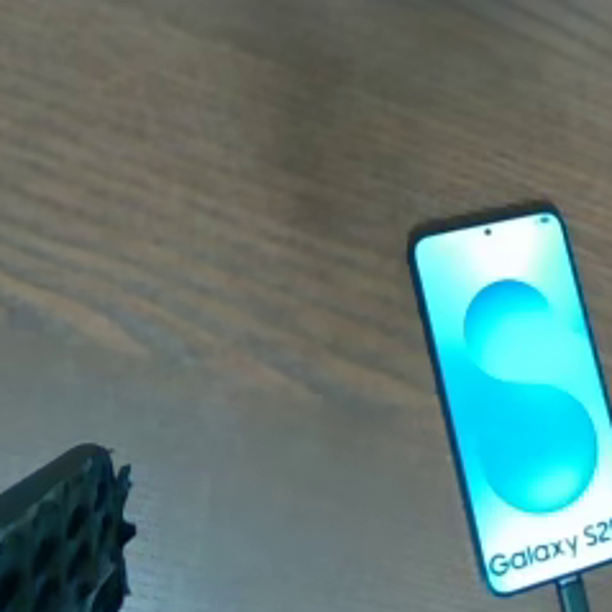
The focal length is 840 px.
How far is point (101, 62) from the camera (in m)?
0.36
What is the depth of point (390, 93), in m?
0.39
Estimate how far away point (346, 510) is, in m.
0.35
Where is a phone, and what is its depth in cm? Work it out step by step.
Position in the image: (492, 265)
Edges: (482, 213), (566, 575)
Size in pixels = √((566 − 482)² + (575 − 213)²) = 372 px
Physical size ≈ 16.0 cm
Distance = focal length × physical size / size in pixels = 840 × 16.0 / 372 = 36.1 cm
